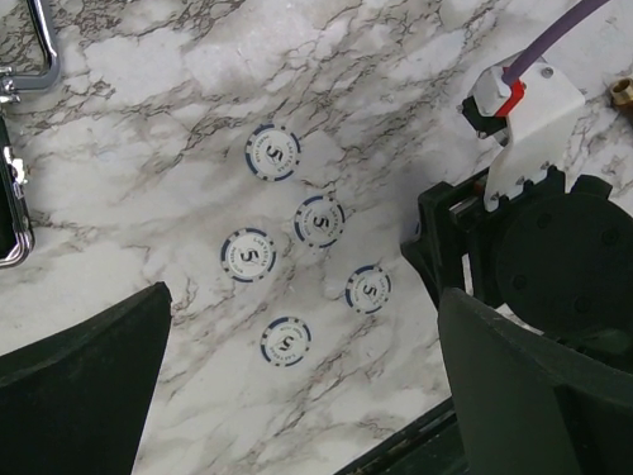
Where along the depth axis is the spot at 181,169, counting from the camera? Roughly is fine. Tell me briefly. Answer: The spot at 181,169 lies at roughly 34cm from the camera.
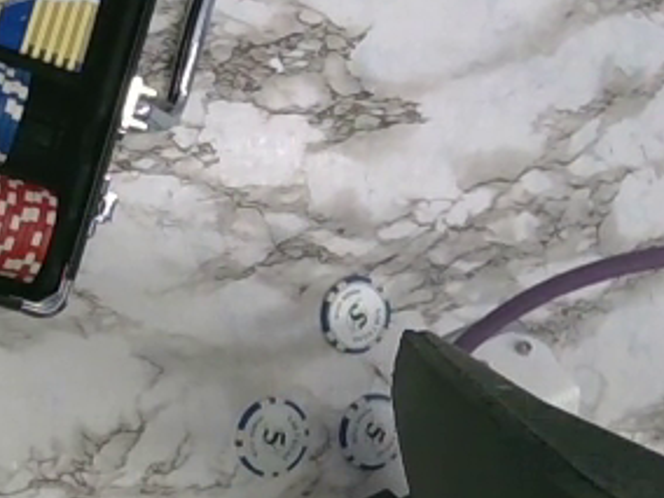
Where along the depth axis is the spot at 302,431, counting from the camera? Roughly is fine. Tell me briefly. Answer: The spot at 302,431 lies at roughly 47cm from the camera.
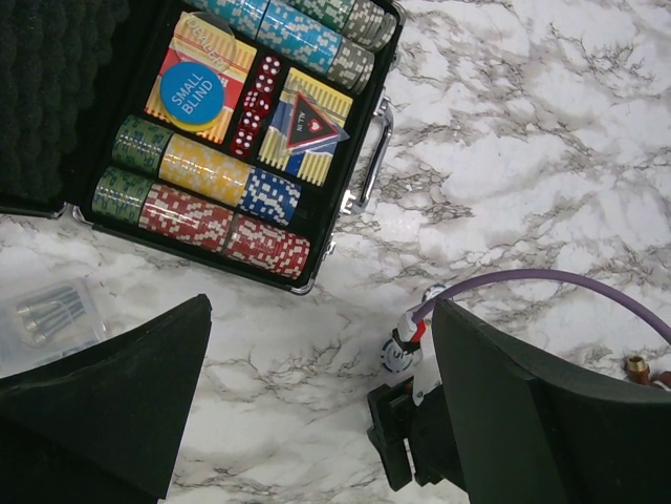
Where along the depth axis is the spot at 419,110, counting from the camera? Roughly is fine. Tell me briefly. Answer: The spot at 419,110 lies at roughly 45cm from the camera.
